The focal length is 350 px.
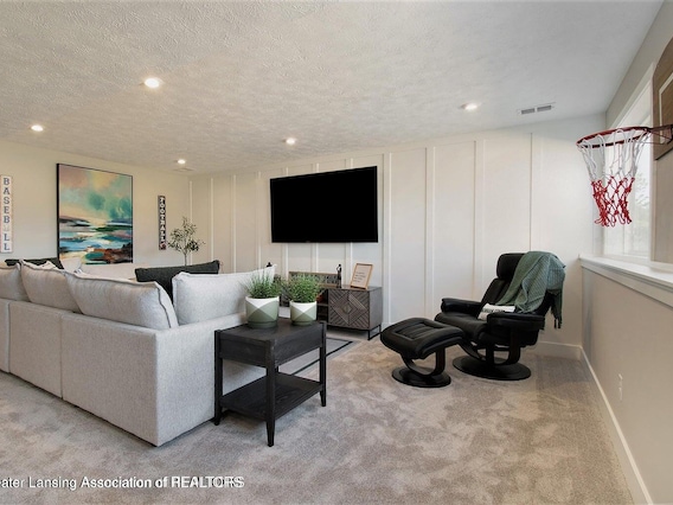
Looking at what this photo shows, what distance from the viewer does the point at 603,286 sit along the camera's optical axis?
2.64 meters

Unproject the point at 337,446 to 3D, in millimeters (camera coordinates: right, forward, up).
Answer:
(-1, 2004, -1110)

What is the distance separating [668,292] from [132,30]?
2.34m

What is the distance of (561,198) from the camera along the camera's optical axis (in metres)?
3.78

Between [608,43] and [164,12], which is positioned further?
[608,43]

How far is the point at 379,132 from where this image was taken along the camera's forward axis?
404cm

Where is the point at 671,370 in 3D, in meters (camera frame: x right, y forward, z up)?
(1.21, 1.33, -0.43)

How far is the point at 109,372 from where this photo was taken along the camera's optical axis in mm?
2072

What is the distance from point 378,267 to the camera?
4784 millimetres

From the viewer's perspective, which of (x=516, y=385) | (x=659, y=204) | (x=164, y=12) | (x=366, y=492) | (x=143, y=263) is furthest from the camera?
(x=143, y=263)

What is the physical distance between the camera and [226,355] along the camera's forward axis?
2150 mm

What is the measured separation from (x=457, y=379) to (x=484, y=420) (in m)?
0.70

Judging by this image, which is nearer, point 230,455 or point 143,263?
point 230,455

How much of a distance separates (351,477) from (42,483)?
1507 mm

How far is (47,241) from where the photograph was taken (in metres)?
4.48

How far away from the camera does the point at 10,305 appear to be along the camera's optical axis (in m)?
2.86

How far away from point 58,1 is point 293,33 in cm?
119

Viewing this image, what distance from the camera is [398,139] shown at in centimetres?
434

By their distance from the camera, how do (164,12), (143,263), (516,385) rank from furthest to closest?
(143,263) > (516,385) > (164,12)

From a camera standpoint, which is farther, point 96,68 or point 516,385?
point 516,385

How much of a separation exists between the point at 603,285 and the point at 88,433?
11.8ft

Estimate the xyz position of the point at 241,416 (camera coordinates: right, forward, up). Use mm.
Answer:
(-646, 2322, -1105)

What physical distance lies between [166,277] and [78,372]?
0.83 m
